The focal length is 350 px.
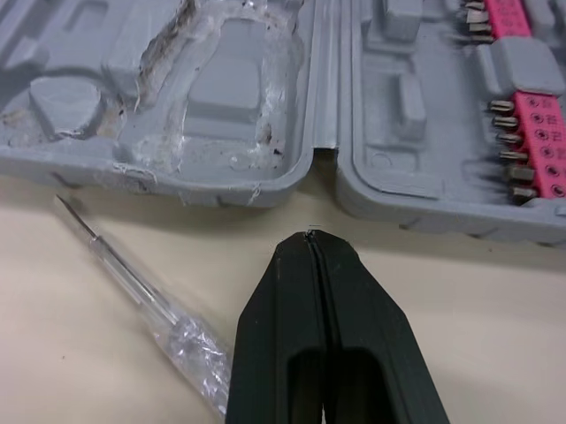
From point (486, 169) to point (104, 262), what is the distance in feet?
0.415

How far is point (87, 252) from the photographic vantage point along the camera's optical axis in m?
0.109

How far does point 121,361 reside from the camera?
0.097 m

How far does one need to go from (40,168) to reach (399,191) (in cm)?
10.1

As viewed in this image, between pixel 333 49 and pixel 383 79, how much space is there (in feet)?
0.078

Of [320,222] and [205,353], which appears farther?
[320,222]

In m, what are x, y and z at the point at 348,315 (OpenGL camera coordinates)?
(0.012, -0.019, -0.062)

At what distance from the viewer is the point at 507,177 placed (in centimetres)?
11.3

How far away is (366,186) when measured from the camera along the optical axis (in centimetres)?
9.6

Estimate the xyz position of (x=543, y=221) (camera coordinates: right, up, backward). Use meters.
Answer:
(0.073, -0.003, -0.095)

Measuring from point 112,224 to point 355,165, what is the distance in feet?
0.259

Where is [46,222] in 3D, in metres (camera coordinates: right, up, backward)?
(-0.077, -0.003, -0.112)

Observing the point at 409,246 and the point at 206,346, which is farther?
the point at 409,246

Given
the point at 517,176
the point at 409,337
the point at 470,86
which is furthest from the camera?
the point at 470,86

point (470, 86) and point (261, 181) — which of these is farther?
point (470, 86)

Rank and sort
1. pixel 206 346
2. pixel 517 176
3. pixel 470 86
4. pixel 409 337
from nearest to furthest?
pixel 409 337 → pixel 206 346 → pixel 517 176 → pixel 470 86

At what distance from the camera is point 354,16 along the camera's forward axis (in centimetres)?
12.9

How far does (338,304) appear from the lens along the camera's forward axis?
64 mm

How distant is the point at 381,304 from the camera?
6.6cm

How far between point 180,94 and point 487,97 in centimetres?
11.2

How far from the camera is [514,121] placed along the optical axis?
0.389ft

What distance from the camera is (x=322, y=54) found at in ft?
0.392
